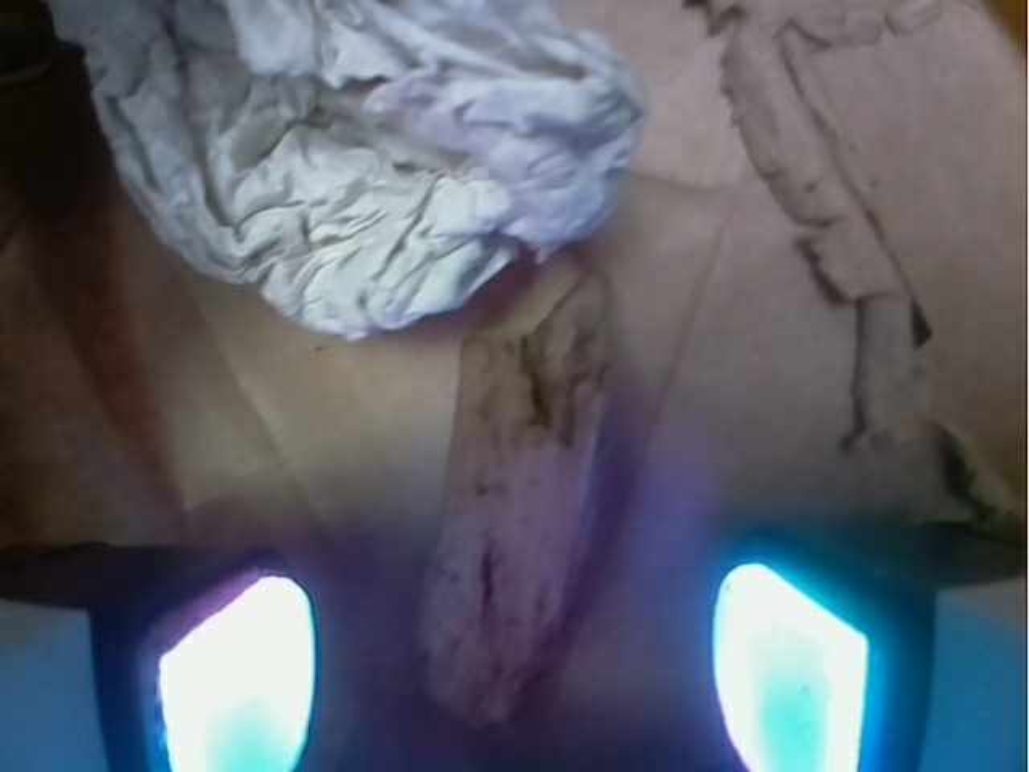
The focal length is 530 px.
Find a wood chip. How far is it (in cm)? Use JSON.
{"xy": [524, 500], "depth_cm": 7.0}
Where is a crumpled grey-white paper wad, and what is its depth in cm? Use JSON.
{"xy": [352, 145], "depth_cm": 5.6}
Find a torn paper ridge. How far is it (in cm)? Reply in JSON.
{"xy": [869, 324], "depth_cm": 6.9}
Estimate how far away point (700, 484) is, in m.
0.078
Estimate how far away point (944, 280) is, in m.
0.067
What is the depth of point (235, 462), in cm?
8.9
